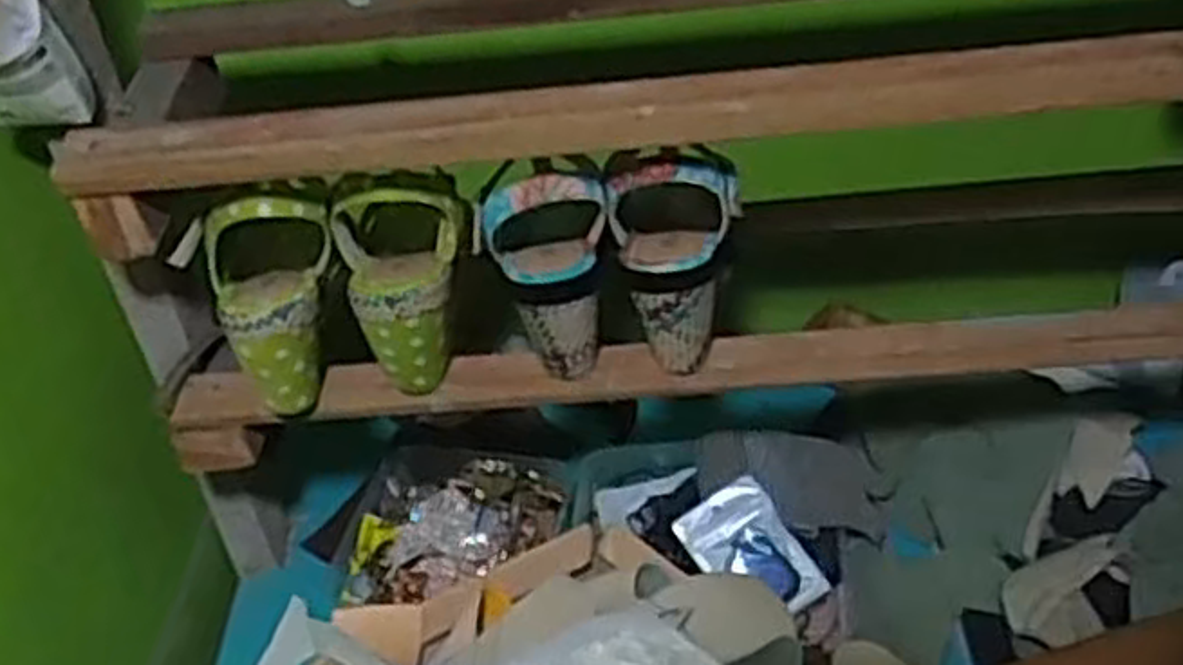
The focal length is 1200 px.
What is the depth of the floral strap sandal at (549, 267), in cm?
75.0
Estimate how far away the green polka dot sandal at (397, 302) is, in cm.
75.7
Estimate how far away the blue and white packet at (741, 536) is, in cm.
85.2
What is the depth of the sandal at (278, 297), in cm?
76.2
